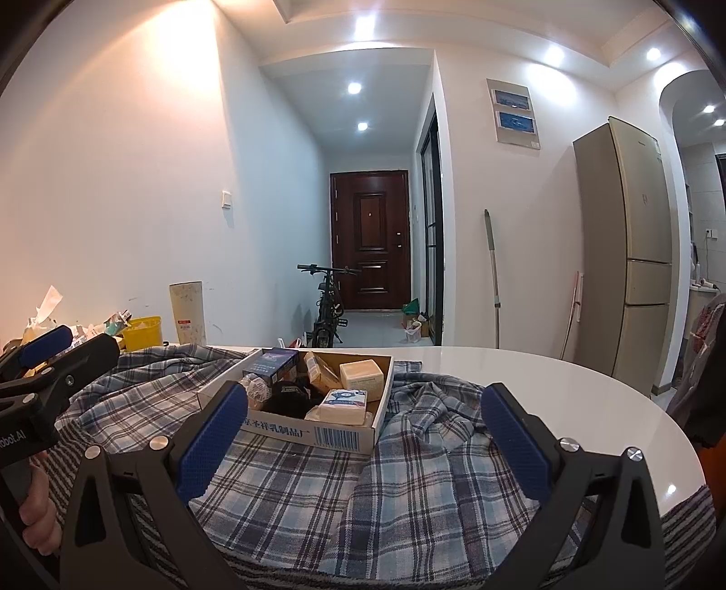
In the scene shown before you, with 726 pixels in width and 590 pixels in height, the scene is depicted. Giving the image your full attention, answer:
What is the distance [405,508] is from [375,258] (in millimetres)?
4156

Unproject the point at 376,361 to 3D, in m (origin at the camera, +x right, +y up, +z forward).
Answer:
(0.024, -0.093, 0.437)

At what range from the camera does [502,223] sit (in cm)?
145.3

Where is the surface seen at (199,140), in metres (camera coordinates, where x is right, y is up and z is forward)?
(-0.783, 0.786, 1.006)

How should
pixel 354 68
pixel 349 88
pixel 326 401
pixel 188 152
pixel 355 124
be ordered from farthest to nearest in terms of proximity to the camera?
1. pixel 355 124
2. pixel 349 88
3. pixel 354 68
4. pixel 188 152
5. pixel 326 401

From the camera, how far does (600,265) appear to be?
1236 mm

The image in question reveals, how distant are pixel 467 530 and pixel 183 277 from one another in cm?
127.4

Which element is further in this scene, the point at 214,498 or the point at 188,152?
the point at 188,152

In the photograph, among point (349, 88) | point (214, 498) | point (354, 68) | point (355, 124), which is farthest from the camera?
point (355, 124)

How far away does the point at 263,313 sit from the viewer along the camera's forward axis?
1.901m

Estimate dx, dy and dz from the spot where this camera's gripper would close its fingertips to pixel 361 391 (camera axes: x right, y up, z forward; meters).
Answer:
(-0.002, -0.077, 0.219)

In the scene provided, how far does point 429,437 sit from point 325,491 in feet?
0.411

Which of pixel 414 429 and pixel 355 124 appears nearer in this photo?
pixel 414 429

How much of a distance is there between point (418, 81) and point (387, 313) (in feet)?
10.235

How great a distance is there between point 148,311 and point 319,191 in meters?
3.098

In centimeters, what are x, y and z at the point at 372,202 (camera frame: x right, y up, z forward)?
(16.7, 155.4, 410.6)

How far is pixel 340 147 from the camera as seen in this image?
11.732 ft

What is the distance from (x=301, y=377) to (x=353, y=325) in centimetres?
323.7

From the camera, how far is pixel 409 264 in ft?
13.855

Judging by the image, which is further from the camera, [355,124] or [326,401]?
[355,124]

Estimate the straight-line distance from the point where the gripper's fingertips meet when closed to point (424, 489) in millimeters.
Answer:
157

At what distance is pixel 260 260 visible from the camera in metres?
1.840

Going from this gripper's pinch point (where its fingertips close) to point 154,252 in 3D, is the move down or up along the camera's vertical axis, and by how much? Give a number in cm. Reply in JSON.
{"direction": "up", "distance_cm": 23.3}

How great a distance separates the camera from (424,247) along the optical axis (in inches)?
128.25

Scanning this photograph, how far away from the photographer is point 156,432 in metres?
0.264

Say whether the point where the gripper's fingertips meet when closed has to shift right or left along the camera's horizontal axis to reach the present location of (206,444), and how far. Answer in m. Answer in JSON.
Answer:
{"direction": "left", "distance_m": 0.052}

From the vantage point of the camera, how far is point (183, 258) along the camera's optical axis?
102.8 cm
